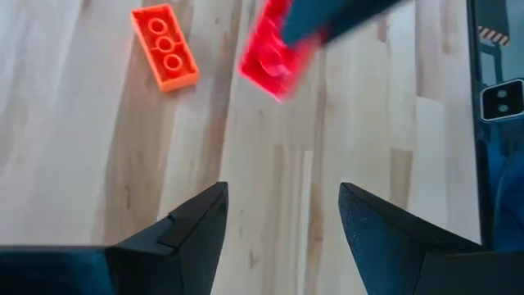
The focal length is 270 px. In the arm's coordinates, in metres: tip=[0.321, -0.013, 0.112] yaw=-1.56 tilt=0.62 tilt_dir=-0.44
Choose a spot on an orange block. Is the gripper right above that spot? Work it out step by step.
Orange block: pixel (157, 28)
Going straight down, the gripper lands at: (231, 200)
Error right in the image ≈ -0.070 m
Error up in the image ≈ 0.139 m
Image right, in the arm's axes = (cos(yaw), sin(yaw)) = (cos(-1.56), sin(-1.56)) = (0.011, -1.000)
Image up, in the arm's axes = (-sin(yaw), cos(yaw)) = (1.000, 0.011)
Move = error right × image right + error up × image up = -0.070 × (0.011, -1.000) + 0.139 × (1.000, 0.011) = (0.138, 0.072) m
Goal = tip + move = (0.321, -0.013) + (0.138, 0.072) = (0.459, 0.059) m
Length of the move = √(0.138² + 0.072²) = 0.156 m
Lined up (within 0.02 m)? 0.156 ≥ 0.02, so no
